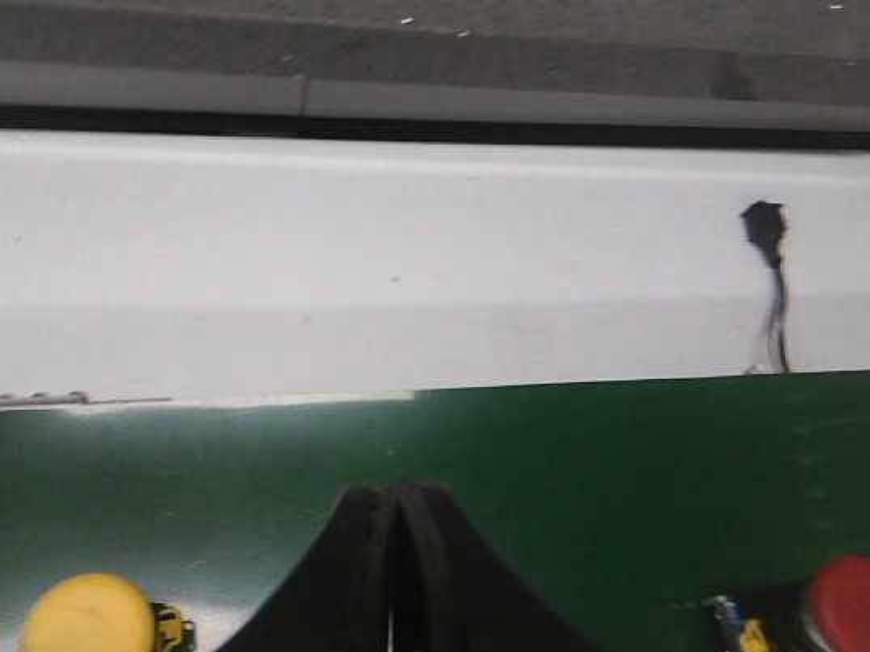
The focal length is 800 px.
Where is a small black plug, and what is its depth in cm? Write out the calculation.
Position in the image: (763, 220)
Edge pixels: (760, 200), (772, 268)
Apparent span = √((772 - 760)² + (268 - 200)²) = 69 px
Actual span ≈ 4.2 cm
Distance from the camera = focal length × actual span / apparent span = 800 × 4.2 / 69 = 48.7 cm
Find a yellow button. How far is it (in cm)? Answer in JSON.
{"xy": [87, 646], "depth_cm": 25.3}
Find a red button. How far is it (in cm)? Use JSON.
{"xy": [856, 597], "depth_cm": 29.4}
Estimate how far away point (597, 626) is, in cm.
32.8
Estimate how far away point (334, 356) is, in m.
0.42
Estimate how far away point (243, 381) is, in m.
0.41
